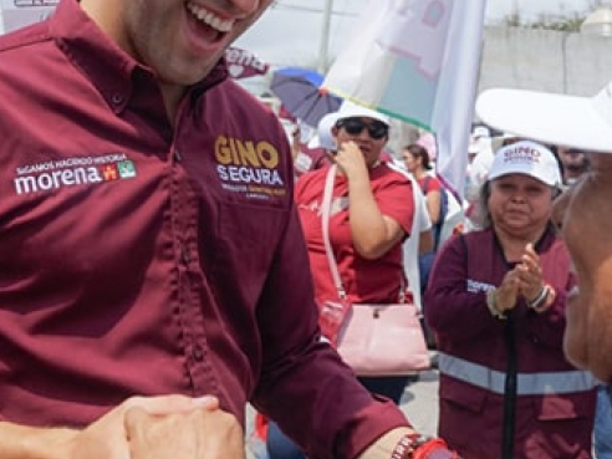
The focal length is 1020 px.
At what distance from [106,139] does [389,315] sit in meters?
3.07

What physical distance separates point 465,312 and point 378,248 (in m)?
0.81

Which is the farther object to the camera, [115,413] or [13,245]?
[13,245]

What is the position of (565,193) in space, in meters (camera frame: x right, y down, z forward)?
(0.36, -0.05, 1.36)

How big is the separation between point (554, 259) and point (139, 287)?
267 cm

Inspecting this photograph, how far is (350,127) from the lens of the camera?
4.87 m

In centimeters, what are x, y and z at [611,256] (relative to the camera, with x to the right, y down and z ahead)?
(36, 3, 119)

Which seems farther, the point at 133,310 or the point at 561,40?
the point at 561,40

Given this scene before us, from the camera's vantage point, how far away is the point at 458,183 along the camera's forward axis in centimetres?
364

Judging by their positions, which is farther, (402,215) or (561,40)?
(561,40)

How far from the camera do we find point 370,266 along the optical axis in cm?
478

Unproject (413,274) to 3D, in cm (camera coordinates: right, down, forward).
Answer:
(55, 22, 506)

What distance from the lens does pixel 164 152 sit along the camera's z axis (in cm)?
174

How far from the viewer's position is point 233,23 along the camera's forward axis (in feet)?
5.80

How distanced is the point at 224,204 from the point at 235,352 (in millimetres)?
263

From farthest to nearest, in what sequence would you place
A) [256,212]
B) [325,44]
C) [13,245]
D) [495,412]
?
[325,44] > [495,412] > [256,212] > [13,245]

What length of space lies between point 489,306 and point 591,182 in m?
2.68

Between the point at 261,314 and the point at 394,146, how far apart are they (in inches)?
536

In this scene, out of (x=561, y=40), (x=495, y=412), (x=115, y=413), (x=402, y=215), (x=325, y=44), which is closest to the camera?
(x=115, y=413)

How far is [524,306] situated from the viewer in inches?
152

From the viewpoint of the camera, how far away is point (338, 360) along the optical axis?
2084mm

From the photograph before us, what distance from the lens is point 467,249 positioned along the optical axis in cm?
416

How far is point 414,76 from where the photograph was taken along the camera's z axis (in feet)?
12.0
